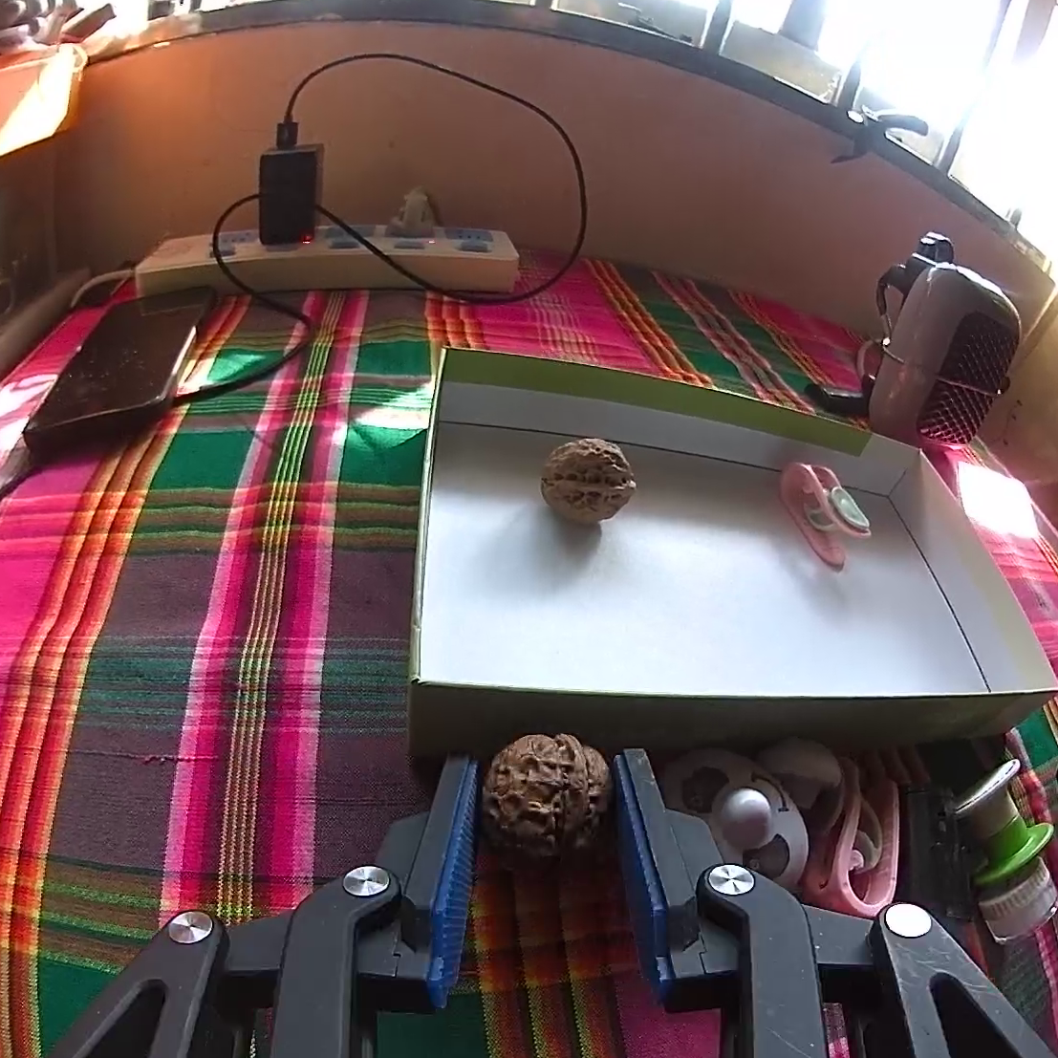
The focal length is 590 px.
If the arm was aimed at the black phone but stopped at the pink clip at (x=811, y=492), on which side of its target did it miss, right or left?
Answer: right
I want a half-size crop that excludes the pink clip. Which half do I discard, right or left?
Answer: right
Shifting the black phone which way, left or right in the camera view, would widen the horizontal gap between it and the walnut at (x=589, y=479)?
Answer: left
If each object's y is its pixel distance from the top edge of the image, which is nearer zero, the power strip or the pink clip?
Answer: the power strip
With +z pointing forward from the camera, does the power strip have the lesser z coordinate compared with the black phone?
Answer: no
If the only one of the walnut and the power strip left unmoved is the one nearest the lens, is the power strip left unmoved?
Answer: no
